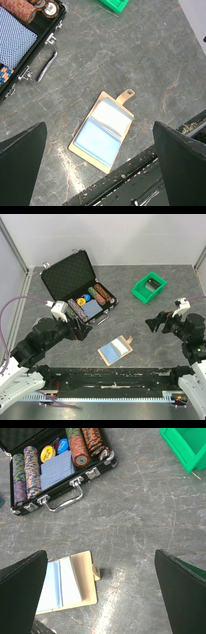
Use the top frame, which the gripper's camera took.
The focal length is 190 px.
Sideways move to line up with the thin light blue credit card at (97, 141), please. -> Left by 0.8cm.
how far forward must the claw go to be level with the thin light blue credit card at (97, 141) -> 11.1cm.
